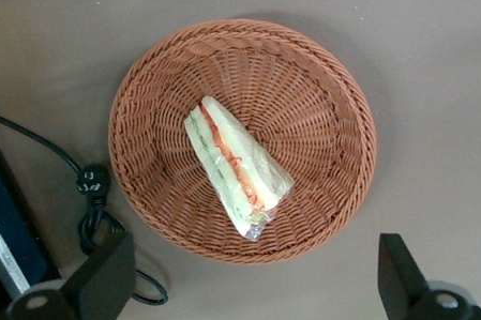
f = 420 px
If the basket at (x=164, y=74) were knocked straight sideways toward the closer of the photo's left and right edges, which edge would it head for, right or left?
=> left
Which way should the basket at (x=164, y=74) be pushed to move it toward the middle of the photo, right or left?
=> right
